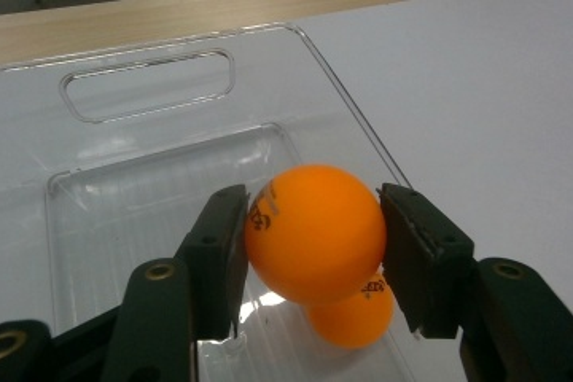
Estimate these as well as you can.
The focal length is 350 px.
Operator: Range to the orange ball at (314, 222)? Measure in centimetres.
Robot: 7.4
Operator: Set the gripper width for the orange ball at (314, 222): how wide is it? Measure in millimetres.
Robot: 34
